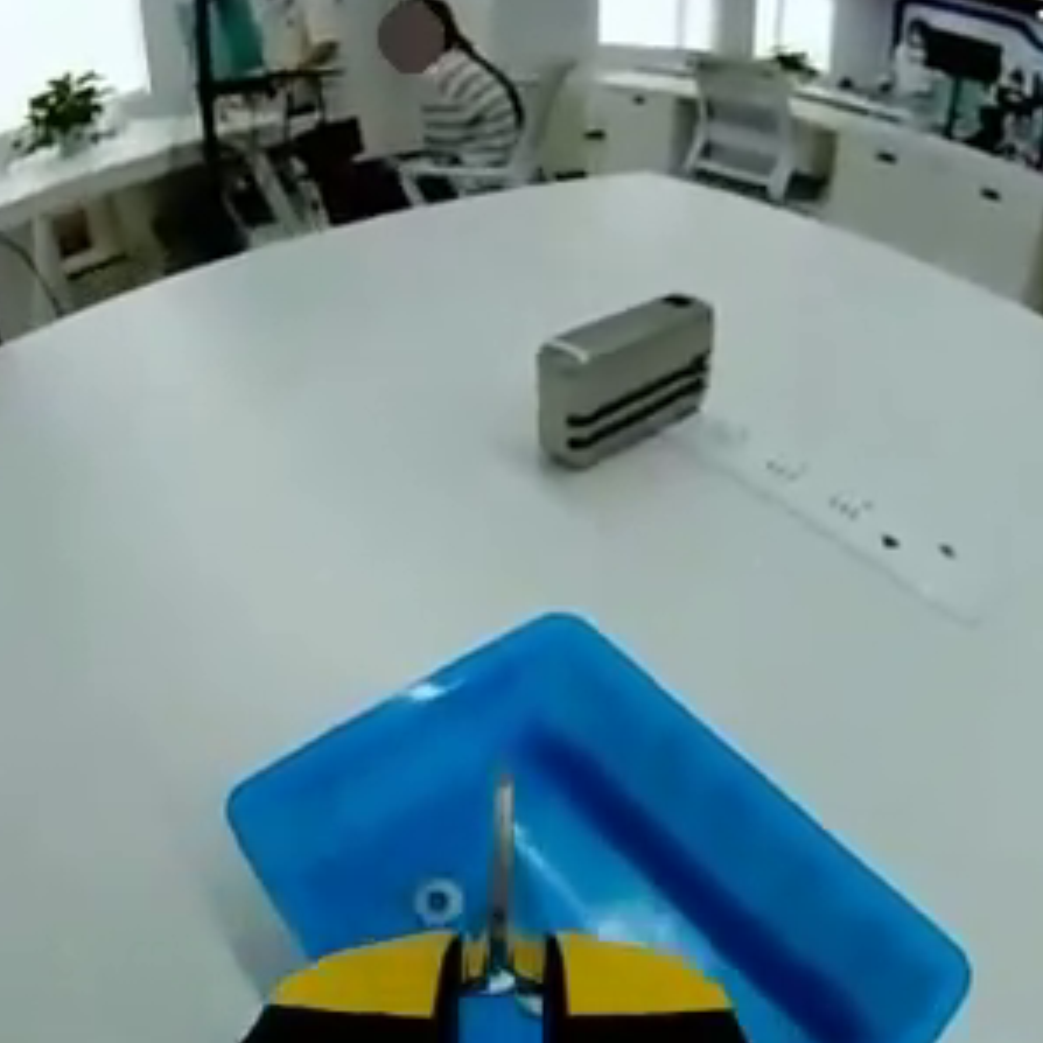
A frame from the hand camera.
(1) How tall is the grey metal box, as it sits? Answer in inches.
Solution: About 2.7 inches
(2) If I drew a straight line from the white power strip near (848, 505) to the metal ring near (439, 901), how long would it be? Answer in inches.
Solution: About 11.1 inches
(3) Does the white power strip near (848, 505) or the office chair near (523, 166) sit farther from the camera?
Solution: The office chair
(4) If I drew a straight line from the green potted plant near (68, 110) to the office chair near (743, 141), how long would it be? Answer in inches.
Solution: About 98.9 inches
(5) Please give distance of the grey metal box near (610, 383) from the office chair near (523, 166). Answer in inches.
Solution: About 74.2 inches
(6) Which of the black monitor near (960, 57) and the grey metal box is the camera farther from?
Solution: The black monitor
